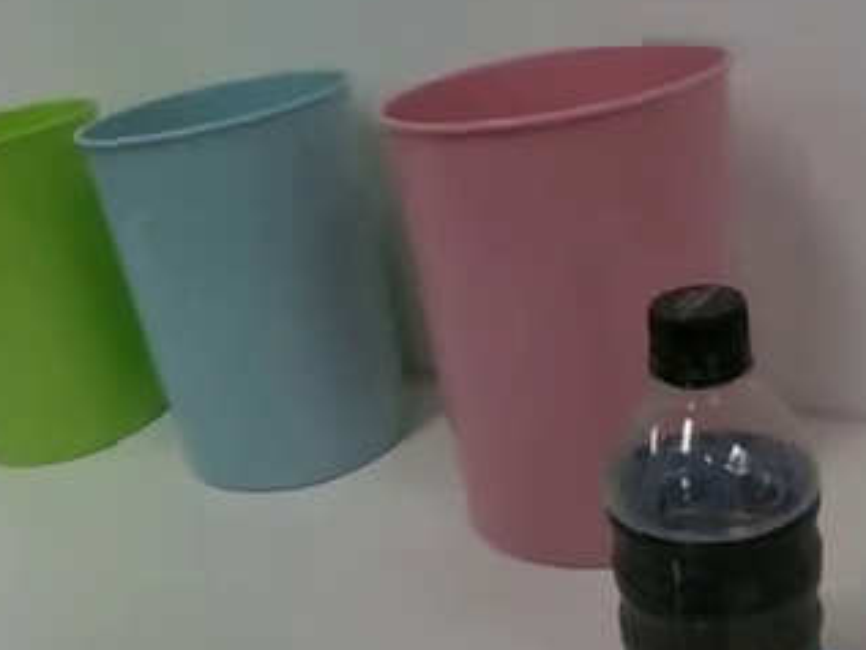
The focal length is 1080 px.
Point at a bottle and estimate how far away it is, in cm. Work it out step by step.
Pixel: (717, 599)
Opposite edges: (613, 553), (820, 553)
Span in the image = 820 - 613 = 207 px
Real span ≈ 6.5 cm
Distance = focal length * real span / span in the image = 1080 * 6.5 / 207 = 33.9 cm
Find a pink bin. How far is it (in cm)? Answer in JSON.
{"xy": [572, 288], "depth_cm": 46.3}
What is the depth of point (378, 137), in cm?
69.1
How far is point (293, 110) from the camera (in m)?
0.575
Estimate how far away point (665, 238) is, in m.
0.461
